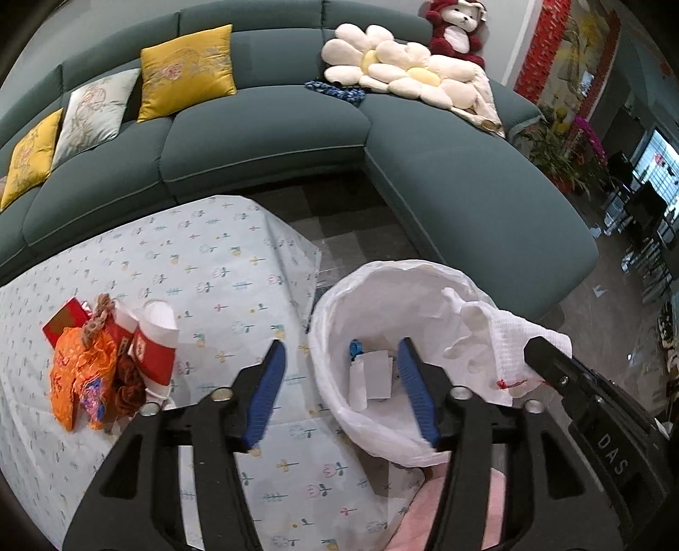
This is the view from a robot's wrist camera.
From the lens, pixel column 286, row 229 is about 18.6 in away.
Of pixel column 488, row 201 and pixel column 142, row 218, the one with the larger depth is pixel column 488, row 201.
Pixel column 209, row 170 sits 26.2 in from the camera.
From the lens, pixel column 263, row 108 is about 28.6 in away.
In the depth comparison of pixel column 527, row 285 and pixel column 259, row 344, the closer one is pixel column 259, row 344.
